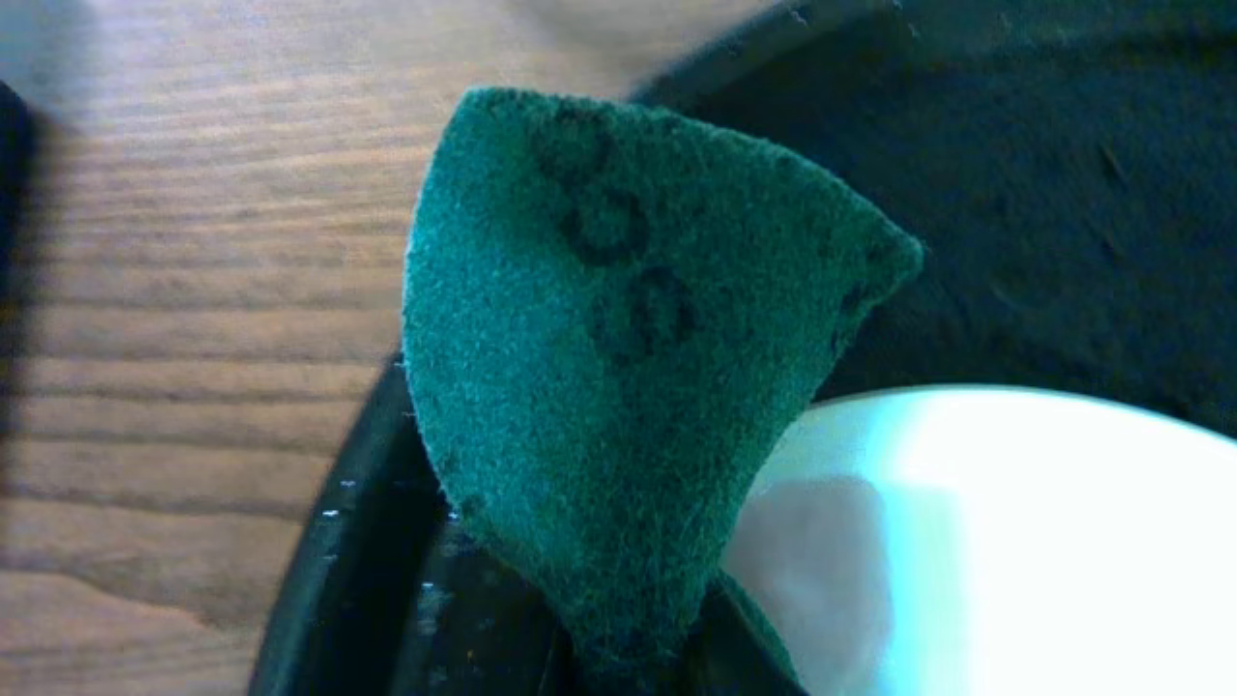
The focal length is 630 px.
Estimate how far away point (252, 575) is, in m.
0.130
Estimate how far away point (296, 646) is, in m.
0.105
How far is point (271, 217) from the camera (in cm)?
15.3
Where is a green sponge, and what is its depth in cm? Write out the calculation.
Position in the image: (654, 267)
Endpoints: (472, 532), (724, 130)
Apparent size = sqrt((724 - 472)^2 + (532 - 130)^2) = 474 px
True size ≈ 5.2 cm
Depth = focal length * true size / apparent size = 630 * 5.2 / 474 = 6.9 cm
